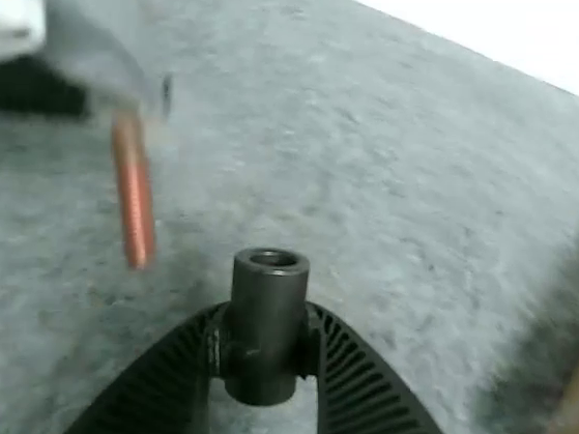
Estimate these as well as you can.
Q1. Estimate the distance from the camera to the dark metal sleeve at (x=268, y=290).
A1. 11.0 centimetres.

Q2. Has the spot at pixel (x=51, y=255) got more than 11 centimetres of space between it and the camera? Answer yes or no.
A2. Yes.

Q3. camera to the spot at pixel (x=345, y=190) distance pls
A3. 26.3 centimetres.

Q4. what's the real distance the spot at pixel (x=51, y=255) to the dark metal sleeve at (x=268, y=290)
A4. 13.6 centimetres.

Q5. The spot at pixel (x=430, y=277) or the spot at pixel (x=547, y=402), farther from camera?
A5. The spot at pixel (x=430, y=277).

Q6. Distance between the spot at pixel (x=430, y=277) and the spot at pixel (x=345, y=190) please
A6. 6.7 centimetres.

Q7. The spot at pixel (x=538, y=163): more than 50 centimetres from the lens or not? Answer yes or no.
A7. No.

